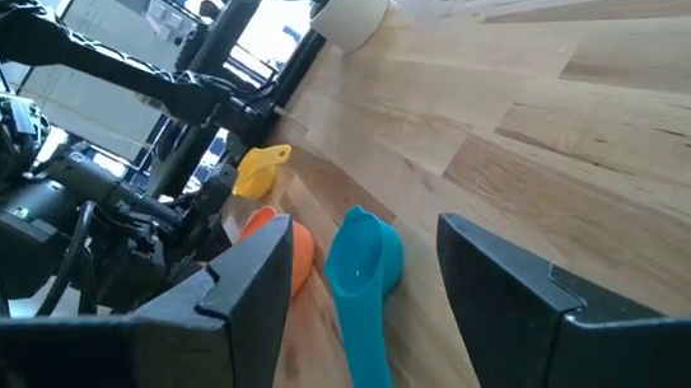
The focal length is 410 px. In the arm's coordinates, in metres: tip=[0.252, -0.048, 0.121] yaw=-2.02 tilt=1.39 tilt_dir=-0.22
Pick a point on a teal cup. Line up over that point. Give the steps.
Teal cup: pixel (360, 263)
Spot straight below the gripper: (628, 378)
Gap right in the picture ≈ -0.117 m
Gap up in the picture ≈ 0.117 m
Picture right, in the arm's axes = (cos(yaw), sin(yaw)) = (cos(-2.02), sin(-2.02)) = (-0.434, -0.901)
Picture up, in the arm's axes = (-sin(yaw), cos(yaw)) = (0.901, -0.434)
Move = gap right * picture right + gap up * picture up = -0.117 * (-0.434, -0.901) + 0.117 * (0.901, -0.434) = (0.156, 0.055) m
Target = tip + move = (0.252, -0.048) + (0.156, 0.055) = (0.408, 0.007) m
Distance to move = sqrt(0.156^2 + 0.055^2) = 0.165 m
Lined up before moving (within 0.02 m)? 0.165 >= 0.02, so no
